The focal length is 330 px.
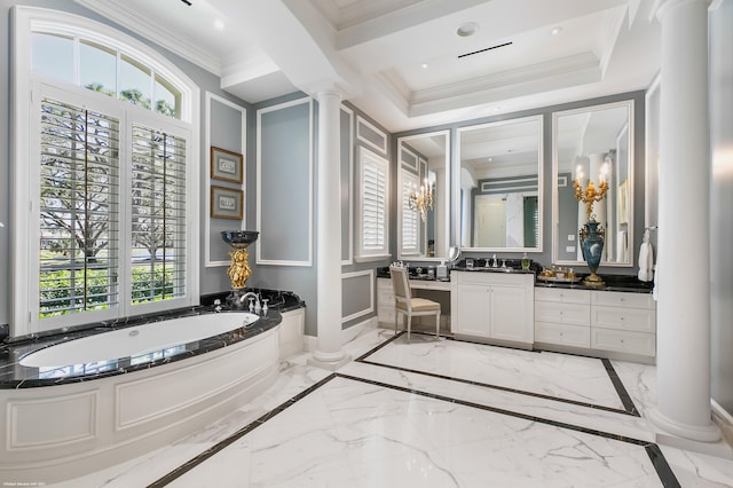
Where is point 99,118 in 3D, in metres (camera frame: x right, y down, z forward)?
(-2.30, -1.08, 2.84)

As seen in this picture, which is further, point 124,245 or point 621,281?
point 621,281

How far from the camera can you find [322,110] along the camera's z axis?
3.35 metres

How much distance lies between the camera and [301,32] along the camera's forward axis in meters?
2.72

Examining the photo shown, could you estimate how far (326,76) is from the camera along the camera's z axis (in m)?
3.16

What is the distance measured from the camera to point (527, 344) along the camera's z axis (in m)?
3.79

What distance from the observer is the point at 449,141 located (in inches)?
192

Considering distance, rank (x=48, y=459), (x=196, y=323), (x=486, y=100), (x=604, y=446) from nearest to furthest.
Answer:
1. (x=48, y=459)
2. (x=604, y=446)
3. (x=196, y=323)
4. (x=486, y=100)

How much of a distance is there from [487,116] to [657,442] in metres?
3.96

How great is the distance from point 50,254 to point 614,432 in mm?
4233

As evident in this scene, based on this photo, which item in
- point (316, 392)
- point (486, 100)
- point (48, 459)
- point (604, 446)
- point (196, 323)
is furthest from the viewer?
point (486, 100)

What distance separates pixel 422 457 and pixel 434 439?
207mm

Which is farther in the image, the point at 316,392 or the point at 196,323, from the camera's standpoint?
the point at 196,323

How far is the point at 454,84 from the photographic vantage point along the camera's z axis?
14.2ft

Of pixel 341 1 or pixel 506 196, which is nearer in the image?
pixel 341 1

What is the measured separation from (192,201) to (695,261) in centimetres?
426

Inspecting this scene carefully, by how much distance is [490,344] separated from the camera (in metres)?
4.02

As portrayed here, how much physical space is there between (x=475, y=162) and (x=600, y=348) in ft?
9.00

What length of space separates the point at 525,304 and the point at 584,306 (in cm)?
58

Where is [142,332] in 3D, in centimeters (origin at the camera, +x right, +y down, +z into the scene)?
(-200, 79, 294)

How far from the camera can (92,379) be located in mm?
1777

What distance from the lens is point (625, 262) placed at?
385 centimetres

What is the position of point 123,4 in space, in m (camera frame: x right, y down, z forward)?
(-2.15, -2.12, 2.92)
